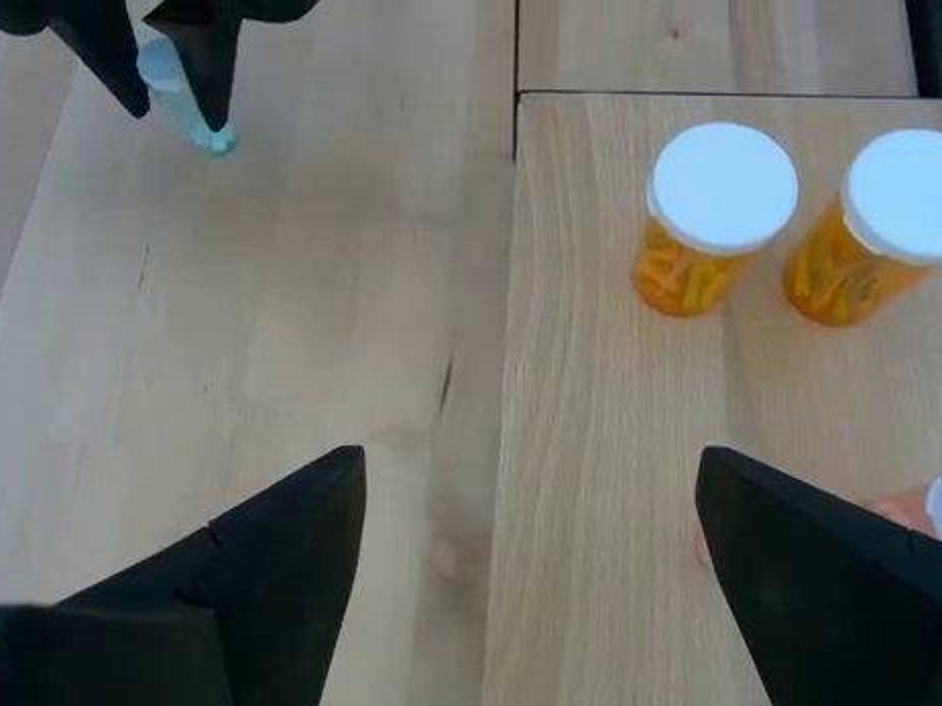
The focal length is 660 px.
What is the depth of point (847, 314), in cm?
24.9
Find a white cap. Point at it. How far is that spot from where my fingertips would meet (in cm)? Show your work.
Where the fingertips would meet: pixel (530, 487), depth ≈ 11.0 cm
White cap: pixel (723, 182), depth ≈ 20.7 cm
Forward = object depth − fingertip depth = 20.7 − 11.0 = 9.7 cm
Right of the fingertips ≈ 7.0 cm
Down from the fingertips ≈ -7.9 cm
Distance = √(forward² + right² + down²) = √(9.7² + 7.0² + (-7.9)²) = 14.3 cm
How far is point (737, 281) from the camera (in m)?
0.268
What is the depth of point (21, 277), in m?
0.345
